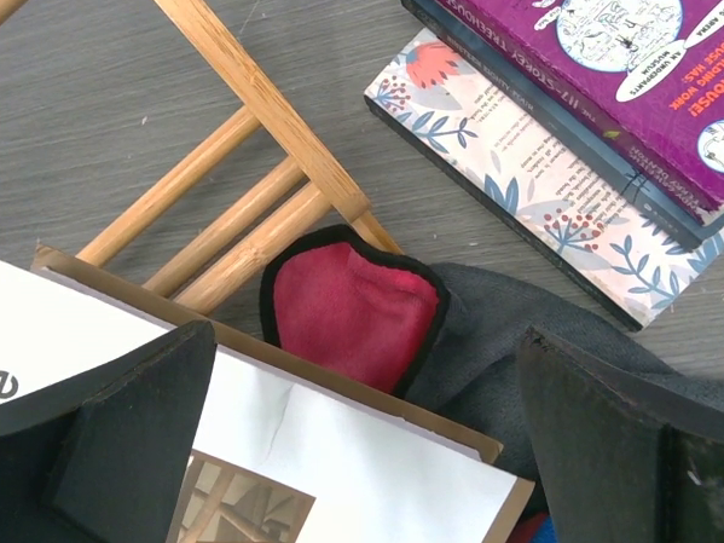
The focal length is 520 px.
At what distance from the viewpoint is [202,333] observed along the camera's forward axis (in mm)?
142

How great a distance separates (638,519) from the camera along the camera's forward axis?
81 millimetres

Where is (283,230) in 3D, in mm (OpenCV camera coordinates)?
(-33, -17, 220)

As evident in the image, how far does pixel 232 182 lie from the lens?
0.340m

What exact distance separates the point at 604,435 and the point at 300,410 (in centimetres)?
12.2

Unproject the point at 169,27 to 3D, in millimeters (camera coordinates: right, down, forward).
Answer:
(-141, -179, 383)

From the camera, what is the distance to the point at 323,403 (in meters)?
0.192

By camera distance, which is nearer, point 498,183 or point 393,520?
point 393,520

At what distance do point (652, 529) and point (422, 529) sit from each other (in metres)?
0.138

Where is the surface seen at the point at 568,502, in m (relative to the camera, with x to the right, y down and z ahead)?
(0.044, 0.049, 0.110)

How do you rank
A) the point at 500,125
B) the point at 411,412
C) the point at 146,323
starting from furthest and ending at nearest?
1. the point at 500,125
2. the point at 411,412
3. the point at 146,323

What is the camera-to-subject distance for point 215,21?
15.8 centimetres

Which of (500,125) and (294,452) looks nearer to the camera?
(294,452)

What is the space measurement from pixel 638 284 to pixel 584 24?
0.398 ft

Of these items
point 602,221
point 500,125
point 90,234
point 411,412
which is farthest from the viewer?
point 90,234

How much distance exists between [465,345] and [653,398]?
169 mm

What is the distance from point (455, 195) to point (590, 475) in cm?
21.6

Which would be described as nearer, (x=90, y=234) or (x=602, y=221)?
(x=602, y=221)

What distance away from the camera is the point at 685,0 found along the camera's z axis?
0.221 metres

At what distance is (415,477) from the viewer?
0.645ft

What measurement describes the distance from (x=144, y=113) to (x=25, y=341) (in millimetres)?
236

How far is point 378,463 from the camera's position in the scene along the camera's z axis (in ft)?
0.643

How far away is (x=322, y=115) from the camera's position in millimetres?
333
